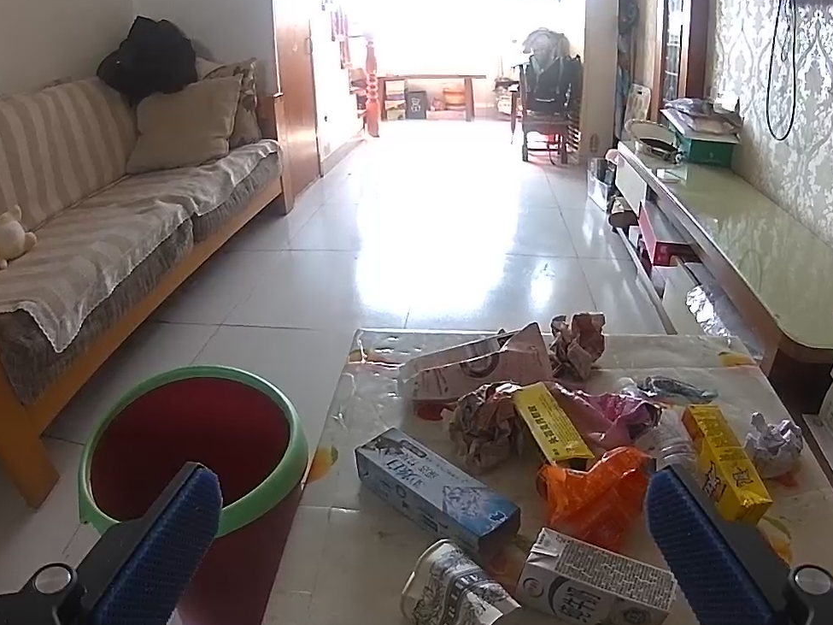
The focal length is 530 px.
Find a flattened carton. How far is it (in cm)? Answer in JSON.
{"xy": [478, 364], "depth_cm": 53.9}
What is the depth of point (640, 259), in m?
1.74
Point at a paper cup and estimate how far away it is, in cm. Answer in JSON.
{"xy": [457, 604], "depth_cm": 31.7}
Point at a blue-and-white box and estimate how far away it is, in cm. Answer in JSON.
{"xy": [436, 492], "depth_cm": 40.5}
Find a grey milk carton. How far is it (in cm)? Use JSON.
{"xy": [598, 586], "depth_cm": 30.7}
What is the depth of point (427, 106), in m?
4.69
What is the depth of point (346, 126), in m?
3.49
